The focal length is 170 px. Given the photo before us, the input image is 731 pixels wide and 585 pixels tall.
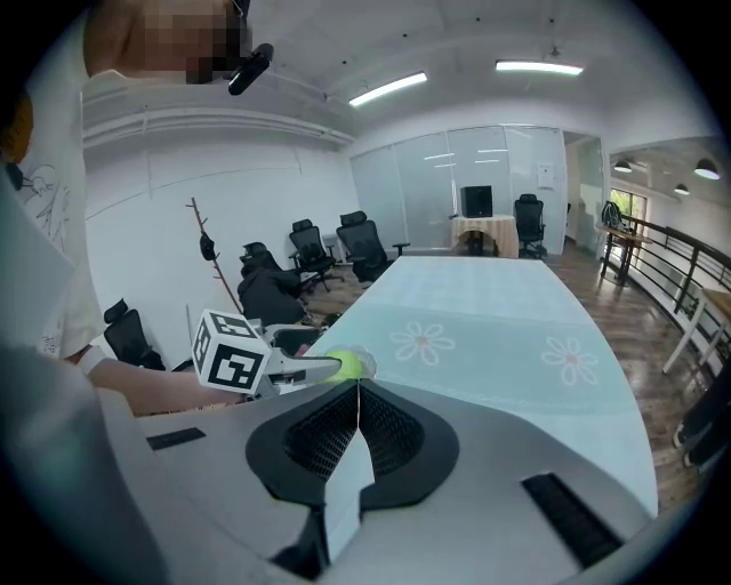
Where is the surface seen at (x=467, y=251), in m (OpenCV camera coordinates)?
(1.894, -0.732, 2.877)

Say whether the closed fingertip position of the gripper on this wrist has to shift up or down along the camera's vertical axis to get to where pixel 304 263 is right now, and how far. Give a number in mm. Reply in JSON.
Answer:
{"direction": "up", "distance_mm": 520}

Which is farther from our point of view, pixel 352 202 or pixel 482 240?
pixel 352 202

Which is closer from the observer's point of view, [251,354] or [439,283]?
[251,354]

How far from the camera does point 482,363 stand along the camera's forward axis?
0.31m

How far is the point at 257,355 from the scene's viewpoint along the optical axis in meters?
0.17

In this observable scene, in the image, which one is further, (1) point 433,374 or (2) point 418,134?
(2) point 418,134

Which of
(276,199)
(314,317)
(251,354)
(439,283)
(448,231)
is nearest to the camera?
(251,354)

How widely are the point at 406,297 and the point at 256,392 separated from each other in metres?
0.54

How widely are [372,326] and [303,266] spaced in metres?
2.46

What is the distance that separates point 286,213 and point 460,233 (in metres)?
2.86

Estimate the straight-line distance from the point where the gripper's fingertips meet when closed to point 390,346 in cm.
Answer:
33.7

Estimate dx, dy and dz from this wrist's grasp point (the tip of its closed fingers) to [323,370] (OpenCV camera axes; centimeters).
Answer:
(-5.5, 6.5, 13.5)

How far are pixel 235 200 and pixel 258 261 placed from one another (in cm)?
107.3

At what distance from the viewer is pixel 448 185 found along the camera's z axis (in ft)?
9.53

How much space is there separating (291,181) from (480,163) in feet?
11.31

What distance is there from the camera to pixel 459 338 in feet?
1.29

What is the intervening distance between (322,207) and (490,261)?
322.3 centimetres

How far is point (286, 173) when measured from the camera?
245.4 cm

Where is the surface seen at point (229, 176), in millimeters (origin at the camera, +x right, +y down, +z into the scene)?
(-1886, -1596, 1759)

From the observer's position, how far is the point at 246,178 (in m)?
1.96

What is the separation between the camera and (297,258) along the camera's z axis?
8.591 ft

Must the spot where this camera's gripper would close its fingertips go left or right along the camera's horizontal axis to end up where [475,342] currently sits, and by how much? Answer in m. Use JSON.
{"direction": "right", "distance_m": 0.274}

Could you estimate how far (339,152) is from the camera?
332.1 centimetres

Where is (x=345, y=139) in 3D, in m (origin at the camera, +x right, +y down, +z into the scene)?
(-0.421, -3.261, 3.001)

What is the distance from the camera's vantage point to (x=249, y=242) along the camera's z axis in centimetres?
218.8

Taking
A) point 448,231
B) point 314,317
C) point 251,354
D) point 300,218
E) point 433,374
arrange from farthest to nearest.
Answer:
point 448,231
point 300,218
point 314,317
point 433,374
point 251,354
